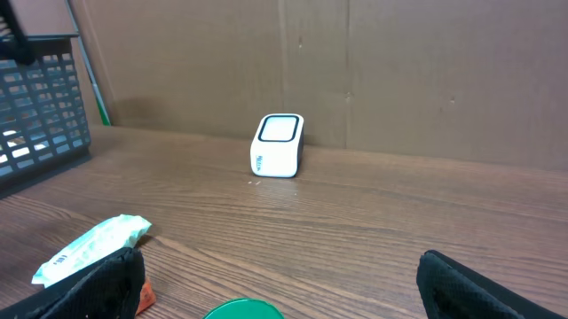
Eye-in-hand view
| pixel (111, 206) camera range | 49.2 cm. |
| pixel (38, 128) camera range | 57.0 cm. |
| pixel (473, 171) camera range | 51.6 cm. |
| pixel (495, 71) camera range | 47.6 cm. |
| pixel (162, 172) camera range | 60.5 cm. |
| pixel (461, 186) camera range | 47.3 cm. |
